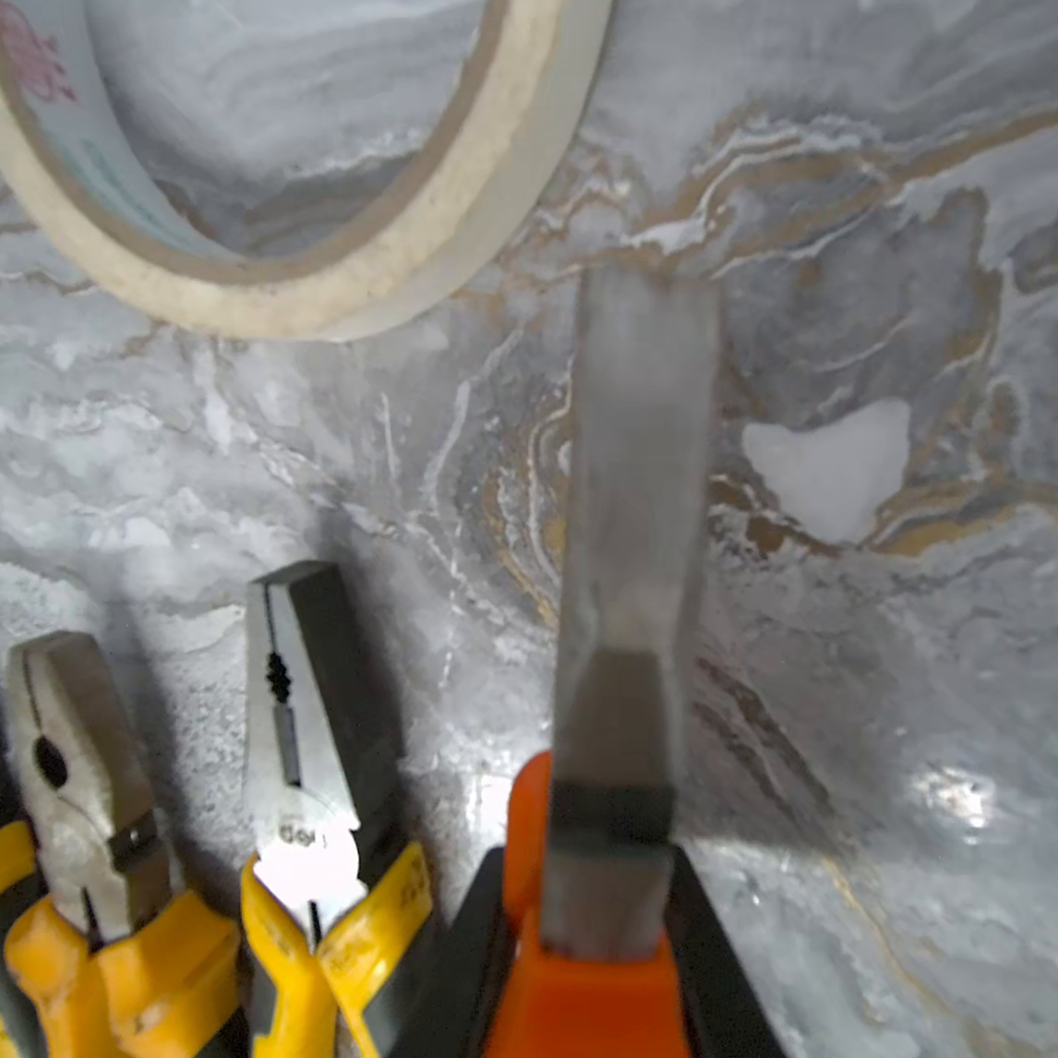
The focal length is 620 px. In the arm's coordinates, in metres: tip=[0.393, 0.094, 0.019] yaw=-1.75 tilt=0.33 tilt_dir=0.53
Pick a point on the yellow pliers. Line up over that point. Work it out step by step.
Yellow pliers: pixel (296, 747)
Going straight down, the gripper lands at: (609, 834)
Offset right in the image ≈ -0.048 m
Offset up in the image ≈ 0.017 m
Image right, in the arm's axes = (cos(yaw), sin(yaw)) = (cos(-1.75), sin(-1.75)) = (-0.178, -0.984)
Image up, in the arm's axes = (-sin(yaw), cos(yaw)) = (0.984, -0.178)
Move = offset right * image right + offset up * image up = -0.048 * (-0.178, -0.984) + 0.017 * (0.984, -0.178) = (0.025, 0.044) m
Goal = tip + move = (0.393, 0.094) + (0.025, 0.044) = (0.418, 0.138) m
Distance to move = sqrt(0.025^2 + 0.044^2) = 0.051 m
Lined up already (within 0.02 m)? 0.051 >= 0.02, so no
